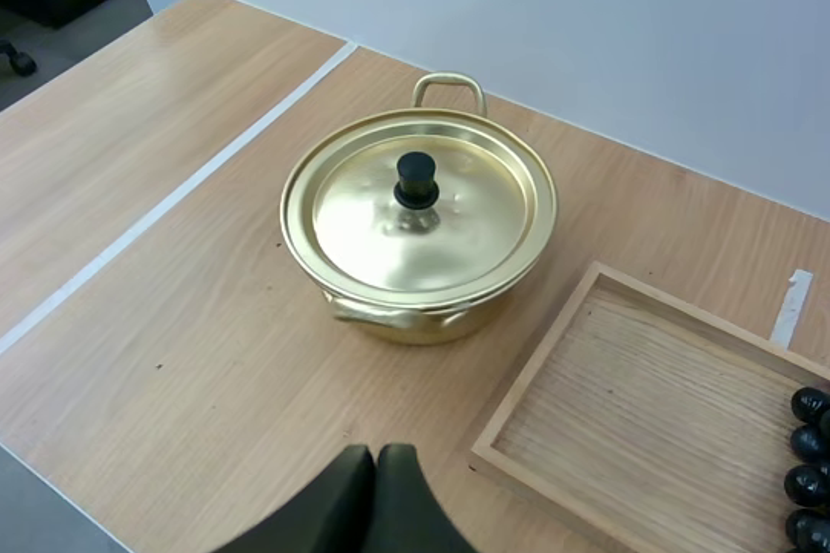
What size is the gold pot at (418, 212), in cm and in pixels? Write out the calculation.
Actual size ~ 16.4 cm
Opposite edges: (358, 121), (490, 317)
Apparent size = sqrt((490 - 358)**2 + (317 - 121)**2) = 236 px
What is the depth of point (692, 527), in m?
0.317
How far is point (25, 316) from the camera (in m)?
0.409
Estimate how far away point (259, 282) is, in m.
0.423
